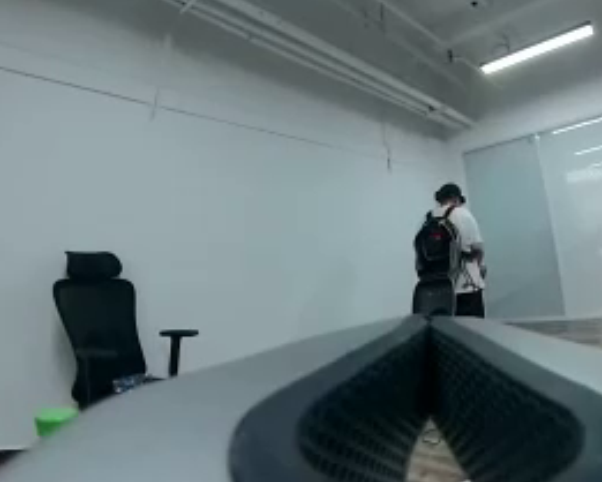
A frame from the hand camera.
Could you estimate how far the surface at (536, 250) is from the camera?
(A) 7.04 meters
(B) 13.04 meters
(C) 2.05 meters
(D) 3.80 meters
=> D
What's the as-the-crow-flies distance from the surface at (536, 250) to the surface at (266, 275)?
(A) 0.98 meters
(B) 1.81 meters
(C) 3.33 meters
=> C
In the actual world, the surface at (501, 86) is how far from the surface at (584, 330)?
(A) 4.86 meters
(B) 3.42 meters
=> B
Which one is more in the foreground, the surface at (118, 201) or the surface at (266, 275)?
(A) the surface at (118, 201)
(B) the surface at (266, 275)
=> A
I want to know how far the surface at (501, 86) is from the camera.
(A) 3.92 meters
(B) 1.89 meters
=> A
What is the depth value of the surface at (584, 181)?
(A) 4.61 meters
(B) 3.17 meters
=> B
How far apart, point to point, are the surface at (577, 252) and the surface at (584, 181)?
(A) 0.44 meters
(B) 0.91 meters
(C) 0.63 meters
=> B
